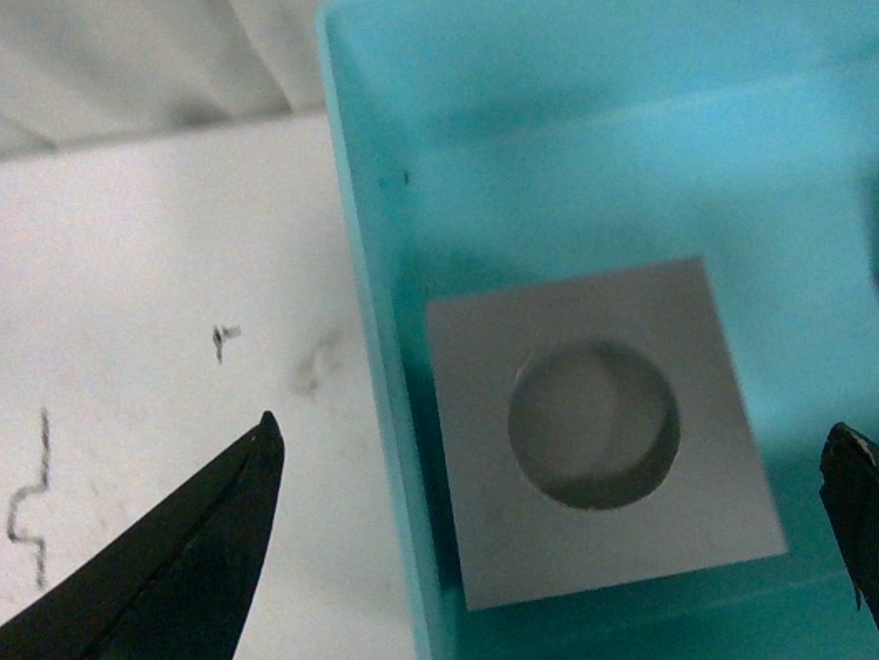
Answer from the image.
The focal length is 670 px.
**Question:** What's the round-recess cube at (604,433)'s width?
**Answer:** approx. 87 mm

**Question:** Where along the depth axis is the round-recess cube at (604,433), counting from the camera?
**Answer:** approx. 203 mm

